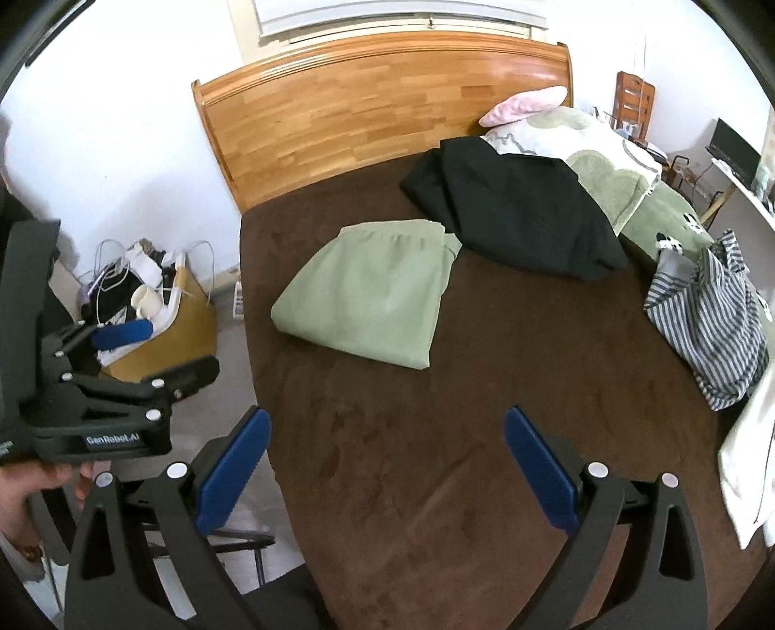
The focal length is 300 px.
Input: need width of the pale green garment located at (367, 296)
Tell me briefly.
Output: The pale green garment located at (367, 296): about 10.6 inches.
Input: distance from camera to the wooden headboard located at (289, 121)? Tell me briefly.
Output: Somewhere near 27.7 inches.
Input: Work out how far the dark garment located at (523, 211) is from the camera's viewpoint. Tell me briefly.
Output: Depth: 23.7 inches.
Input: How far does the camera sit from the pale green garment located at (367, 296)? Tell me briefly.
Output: I'd say 20.6 inches.
